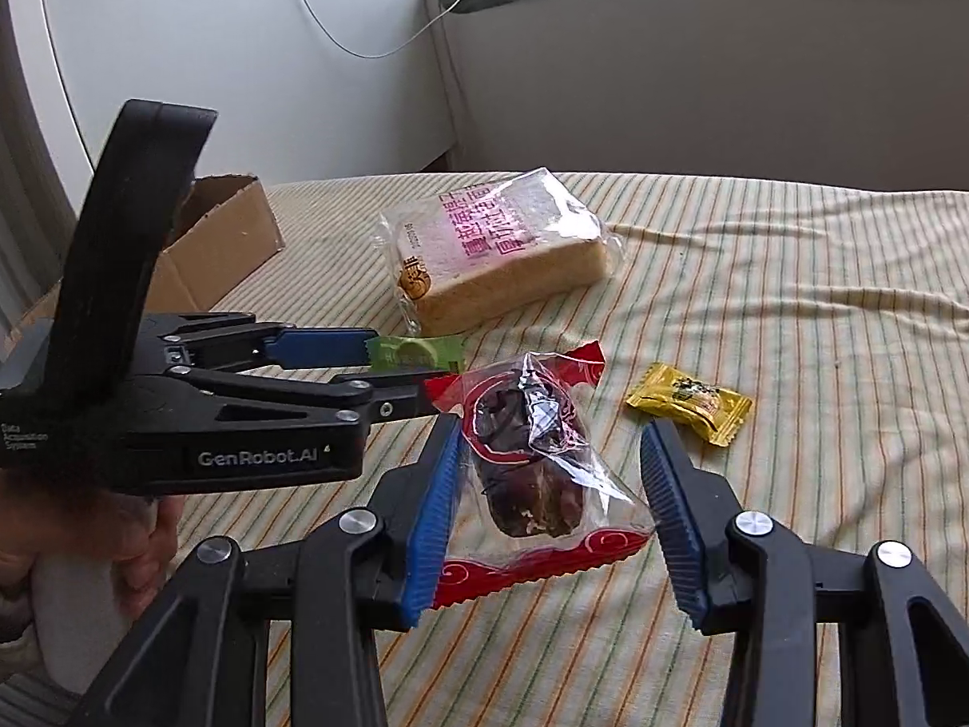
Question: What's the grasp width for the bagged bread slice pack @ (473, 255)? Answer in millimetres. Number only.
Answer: 110

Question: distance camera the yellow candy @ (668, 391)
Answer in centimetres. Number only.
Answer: 18.8

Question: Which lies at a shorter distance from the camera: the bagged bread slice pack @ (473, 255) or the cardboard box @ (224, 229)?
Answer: bagged bread slice pack

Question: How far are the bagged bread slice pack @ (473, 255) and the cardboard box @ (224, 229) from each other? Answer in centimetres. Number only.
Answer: 21.5

